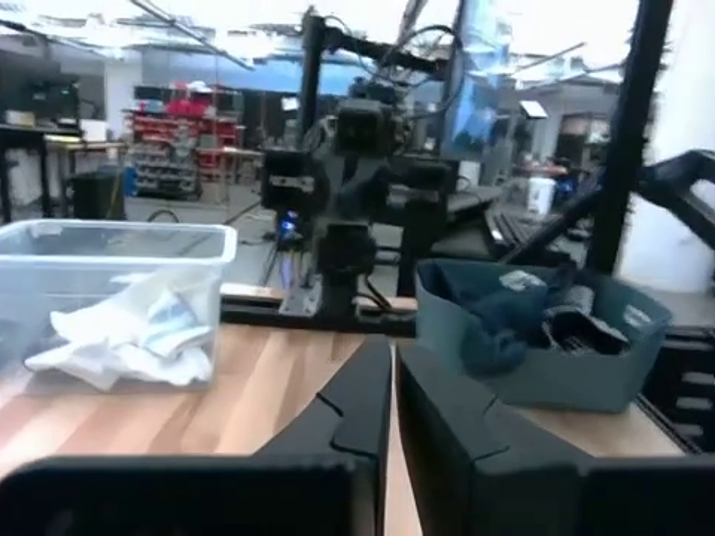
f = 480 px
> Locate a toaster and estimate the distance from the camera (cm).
Not in the image.
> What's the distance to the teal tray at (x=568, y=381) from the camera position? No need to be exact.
52 cm.
